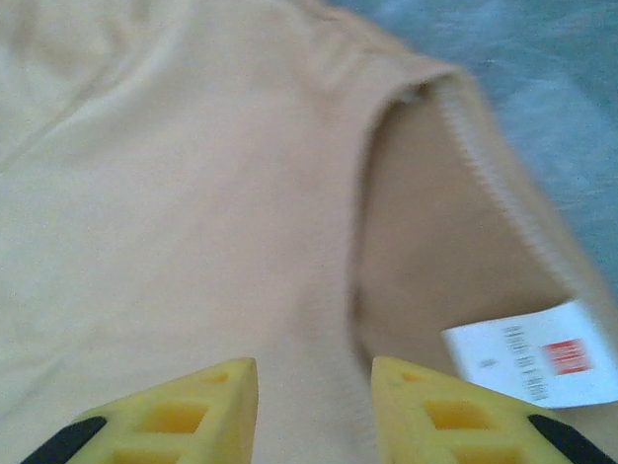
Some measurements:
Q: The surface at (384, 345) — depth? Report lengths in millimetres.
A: 126
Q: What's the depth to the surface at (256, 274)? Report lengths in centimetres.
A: 14.4
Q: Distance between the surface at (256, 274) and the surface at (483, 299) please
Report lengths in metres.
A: 0.078
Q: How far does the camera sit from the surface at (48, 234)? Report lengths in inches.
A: 7.5
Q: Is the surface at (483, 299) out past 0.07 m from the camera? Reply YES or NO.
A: YES
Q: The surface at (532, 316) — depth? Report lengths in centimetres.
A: 10.8
